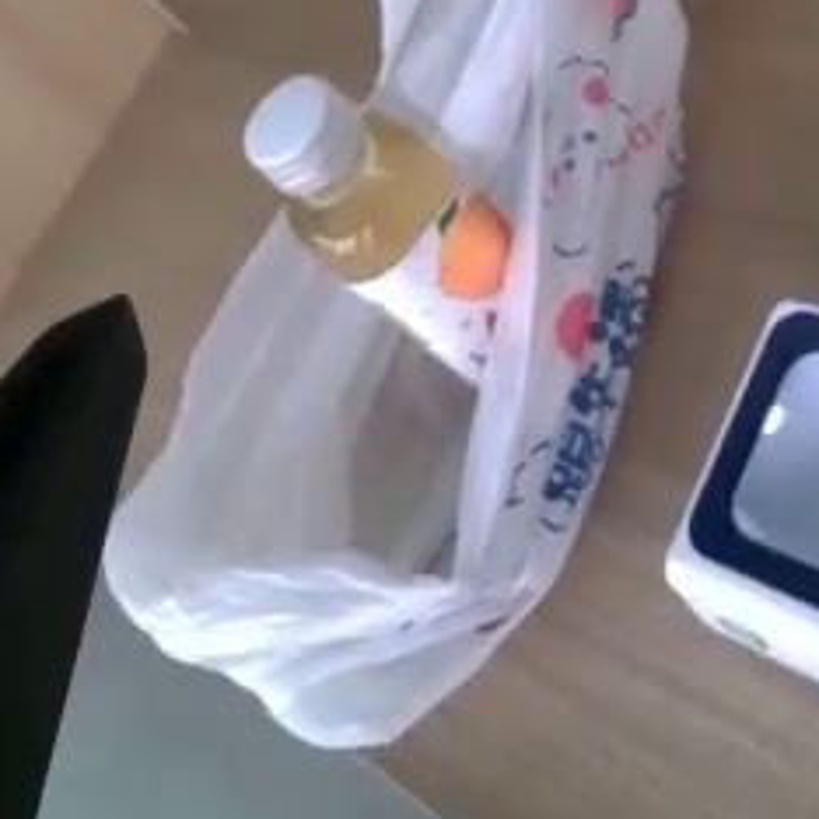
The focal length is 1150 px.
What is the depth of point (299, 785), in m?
1.362
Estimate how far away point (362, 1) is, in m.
0.704
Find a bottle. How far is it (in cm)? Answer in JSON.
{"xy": [393, 218], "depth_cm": 40.8}
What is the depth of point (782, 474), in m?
0.351
